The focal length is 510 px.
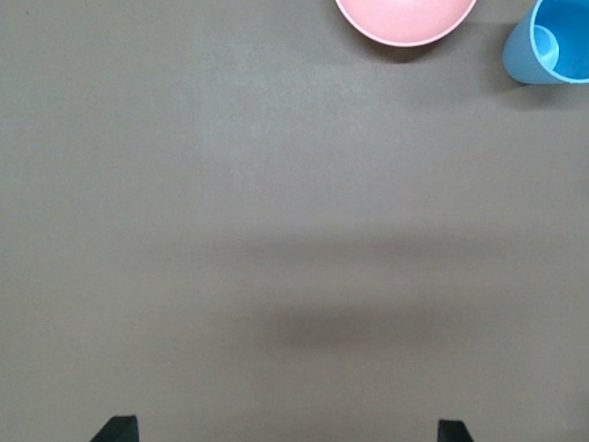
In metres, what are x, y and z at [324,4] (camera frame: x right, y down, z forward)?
(0.030, -0.208, 0.497)

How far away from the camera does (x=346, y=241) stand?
52.4 cm

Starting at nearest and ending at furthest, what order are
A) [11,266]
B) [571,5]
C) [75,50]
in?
[571,5] < [75,50] < [11,266]

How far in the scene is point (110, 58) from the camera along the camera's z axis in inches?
20.38

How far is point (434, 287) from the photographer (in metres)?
0.524

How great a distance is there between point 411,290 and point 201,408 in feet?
0.871

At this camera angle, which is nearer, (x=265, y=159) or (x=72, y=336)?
(x=265, y=159)

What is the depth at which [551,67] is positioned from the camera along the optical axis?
48.2 centimetres

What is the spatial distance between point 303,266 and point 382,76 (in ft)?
0.679

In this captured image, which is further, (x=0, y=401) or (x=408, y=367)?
(x=0, y=401)

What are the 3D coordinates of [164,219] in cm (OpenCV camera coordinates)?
(-13.3, -0.1, 53.4)

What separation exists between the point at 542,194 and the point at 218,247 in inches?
13.30

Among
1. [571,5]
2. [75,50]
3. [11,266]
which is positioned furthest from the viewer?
[11,266]

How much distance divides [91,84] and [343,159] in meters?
0.261

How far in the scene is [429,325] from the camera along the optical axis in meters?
0.530

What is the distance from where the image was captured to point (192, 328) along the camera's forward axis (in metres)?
0.548

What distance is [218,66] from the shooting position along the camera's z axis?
20.13 inches

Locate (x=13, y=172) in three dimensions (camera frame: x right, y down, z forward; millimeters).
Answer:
(-287, -49, 539)

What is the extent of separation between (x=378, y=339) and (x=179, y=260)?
0.227 metres

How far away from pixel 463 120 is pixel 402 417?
0.325 metres

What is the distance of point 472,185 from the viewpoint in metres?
0.508

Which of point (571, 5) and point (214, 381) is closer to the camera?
point (571, 5)

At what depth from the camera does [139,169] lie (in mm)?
530
